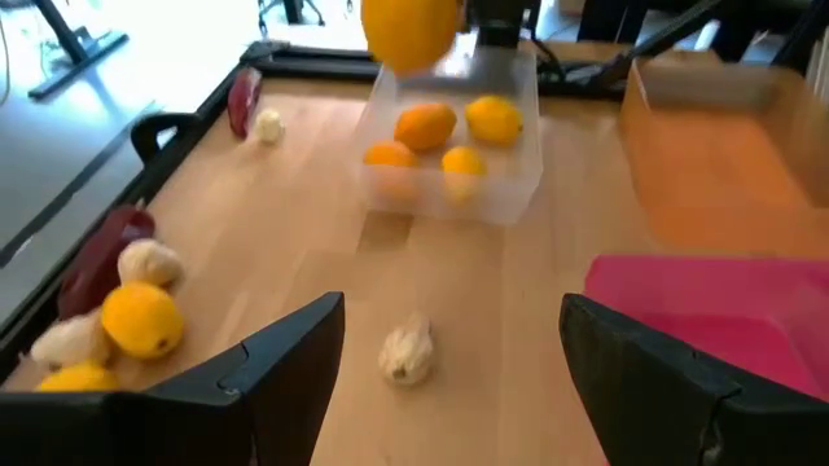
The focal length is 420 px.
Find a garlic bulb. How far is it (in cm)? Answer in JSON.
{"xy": [407, 352], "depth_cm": 29.8}
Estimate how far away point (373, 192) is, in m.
0.422
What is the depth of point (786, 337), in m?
0.338
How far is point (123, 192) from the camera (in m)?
0.437
